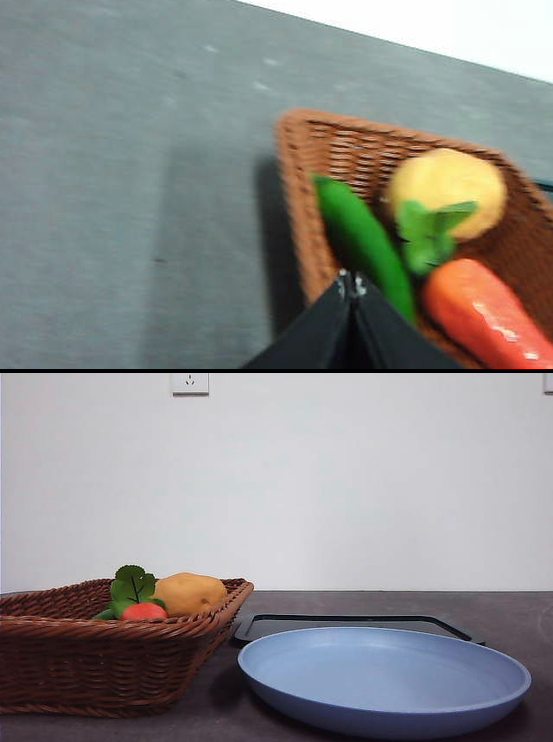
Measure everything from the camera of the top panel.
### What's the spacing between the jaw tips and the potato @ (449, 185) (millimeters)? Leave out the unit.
218

